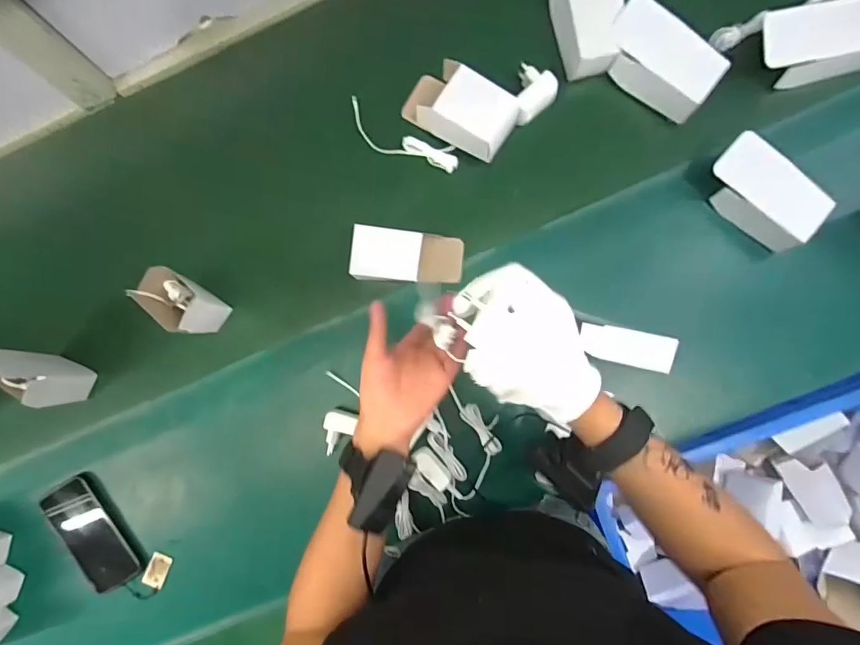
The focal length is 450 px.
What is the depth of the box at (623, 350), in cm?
55.4
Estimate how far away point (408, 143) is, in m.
0.602
